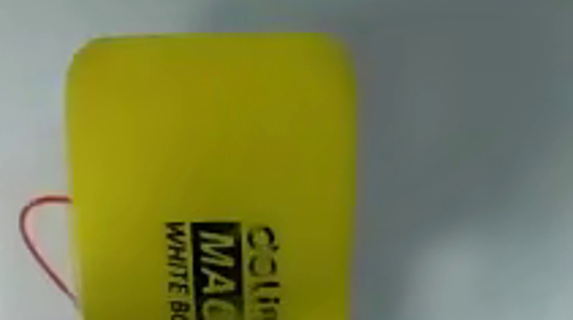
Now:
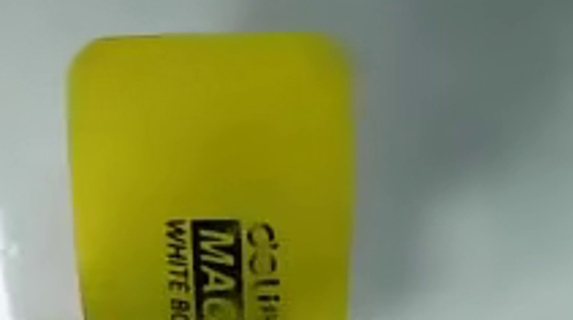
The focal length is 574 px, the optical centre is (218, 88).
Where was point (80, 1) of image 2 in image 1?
out of view
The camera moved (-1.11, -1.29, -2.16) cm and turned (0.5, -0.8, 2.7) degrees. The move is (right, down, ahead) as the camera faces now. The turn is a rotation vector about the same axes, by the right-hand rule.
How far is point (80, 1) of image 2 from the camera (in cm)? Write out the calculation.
In image 1: out of view, so can't triangulate
Depth by eye ≈ 17.7 cm
